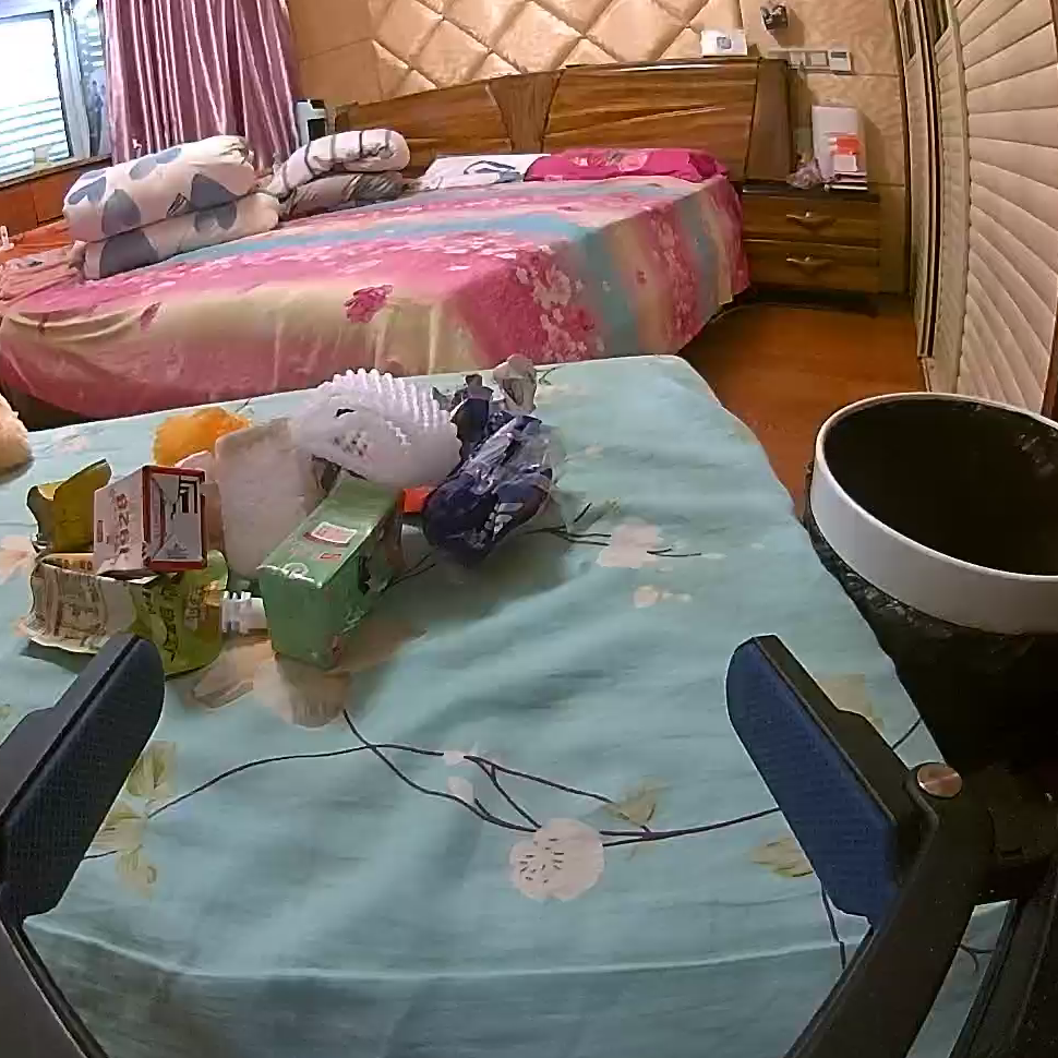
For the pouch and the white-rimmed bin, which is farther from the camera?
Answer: The white-rimmed bin.
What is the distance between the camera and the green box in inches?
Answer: Approx. 10.1in.
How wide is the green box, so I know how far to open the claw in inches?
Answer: Approx. 1.8in.
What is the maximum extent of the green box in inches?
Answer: Approx. 3.4in.
